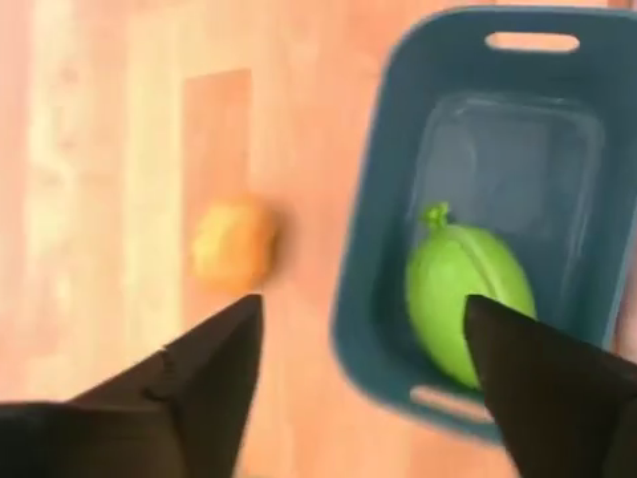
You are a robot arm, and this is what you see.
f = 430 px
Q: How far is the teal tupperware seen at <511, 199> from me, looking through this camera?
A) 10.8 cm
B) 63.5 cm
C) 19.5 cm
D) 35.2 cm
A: C
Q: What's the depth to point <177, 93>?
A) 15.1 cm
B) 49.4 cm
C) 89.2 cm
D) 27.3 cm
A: D
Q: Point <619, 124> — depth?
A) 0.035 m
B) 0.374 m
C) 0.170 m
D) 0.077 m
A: C
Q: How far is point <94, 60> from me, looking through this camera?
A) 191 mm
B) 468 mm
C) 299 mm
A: C
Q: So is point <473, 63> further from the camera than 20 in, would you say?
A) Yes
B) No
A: B
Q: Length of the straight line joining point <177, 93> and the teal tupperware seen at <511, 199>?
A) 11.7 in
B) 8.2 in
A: B
